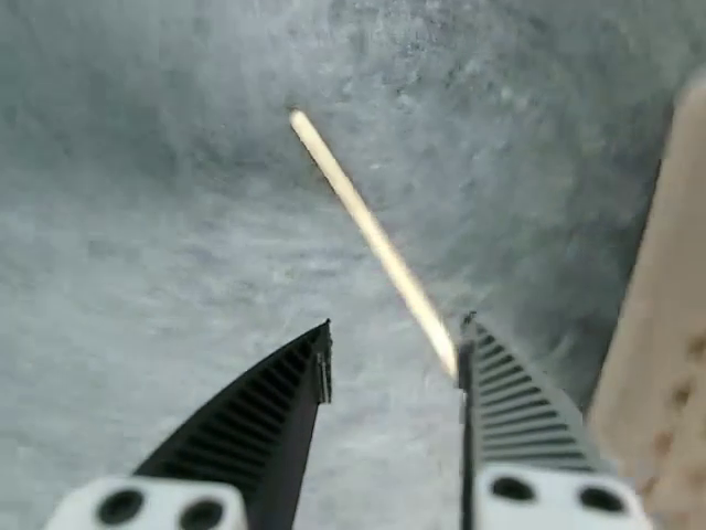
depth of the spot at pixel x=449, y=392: 0.180 m
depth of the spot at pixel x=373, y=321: 0.174 m
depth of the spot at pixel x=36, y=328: 0.170 m
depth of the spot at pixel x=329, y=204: 0.167 m
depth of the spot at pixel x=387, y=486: 0.186 m
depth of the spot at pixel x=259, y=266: 0.169 m
